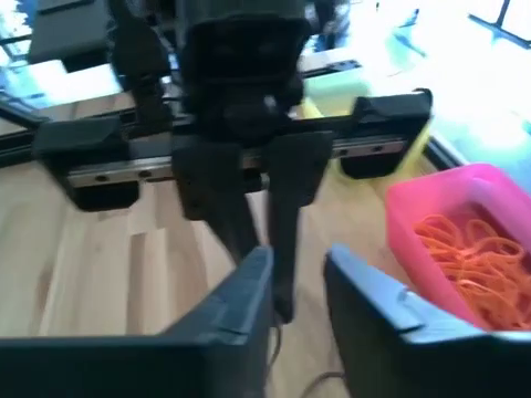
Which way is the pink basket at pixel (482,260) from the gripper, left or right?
right
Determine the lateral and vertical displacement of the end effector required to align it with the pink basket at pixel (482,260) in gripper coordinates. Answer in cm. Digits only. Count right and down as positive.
19.3, 11.8
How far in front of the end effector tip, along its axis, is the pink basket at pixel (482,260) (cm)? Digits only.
20.3
